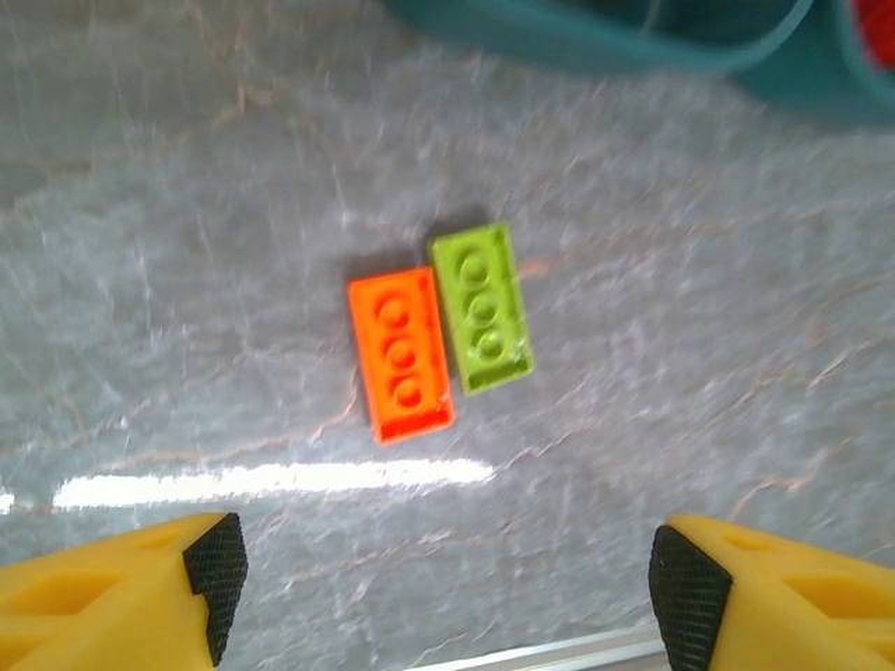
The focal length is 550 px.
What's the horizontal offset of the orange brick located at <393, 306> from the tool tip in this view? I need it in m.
Probably 0.021 meters left.
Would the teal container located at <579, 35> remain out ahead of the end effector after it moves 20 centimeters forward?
no
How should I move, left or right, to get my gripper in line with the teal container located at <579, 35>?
Pretty sure it's right.
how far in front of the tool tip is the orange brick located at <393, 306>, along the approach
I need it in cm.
12.4 centimeters ahead.
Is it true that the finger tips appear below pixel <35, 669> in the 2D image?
No.
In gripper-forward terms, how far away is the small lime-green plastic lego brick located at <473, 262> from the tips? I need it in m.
0.142 meters or so.
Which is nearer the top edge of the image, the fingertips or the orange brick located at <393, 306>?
The orange brick located at <393, 306> is nearer the top of the image than the fingertips.
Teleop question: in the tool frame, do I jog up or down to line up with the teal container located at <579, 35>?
Move up.
